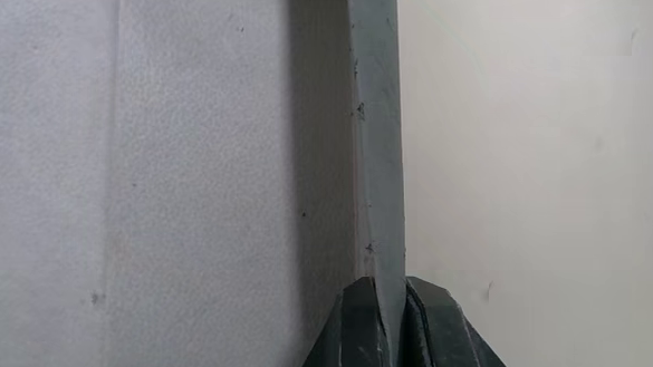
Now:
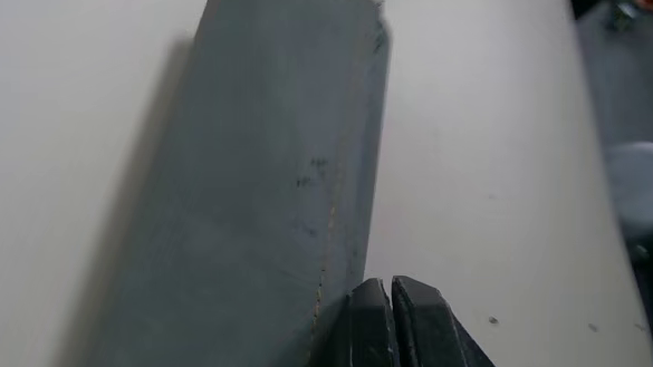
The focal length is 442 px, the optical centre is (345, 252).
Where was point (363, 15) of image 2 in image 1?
out of view
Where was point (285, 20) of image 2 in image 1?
out of view
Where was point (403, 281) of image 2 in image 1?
on the gripper
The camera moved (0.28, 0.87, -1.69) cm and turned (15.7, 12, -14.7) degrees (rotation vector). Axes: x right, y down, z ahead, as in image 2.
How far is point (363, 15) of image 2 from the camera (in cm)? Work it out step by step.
Same point in image 1: out of view, so can't triangulate
Estimated depth ≈ 12.7 cm
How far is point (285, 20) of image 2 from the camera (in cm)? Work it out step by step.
Same point in image 1: out of view, so can't triangulate
Estimated depth ≈ 11.8 cm
